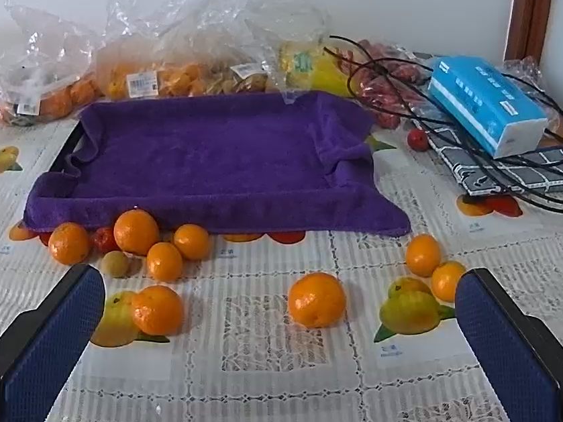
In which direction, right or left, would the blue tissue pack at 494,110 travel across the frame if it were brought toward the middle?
left

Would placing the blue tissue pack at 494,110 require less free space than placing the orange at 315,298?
no

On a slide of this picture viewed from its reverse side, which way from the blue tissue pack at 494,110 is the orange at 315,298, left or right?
right

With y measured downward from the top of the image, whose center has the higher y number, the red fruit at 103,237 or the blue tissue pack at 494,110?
the red fruit

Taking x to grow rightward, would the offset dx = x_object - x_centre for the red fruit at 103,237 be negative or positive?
negative

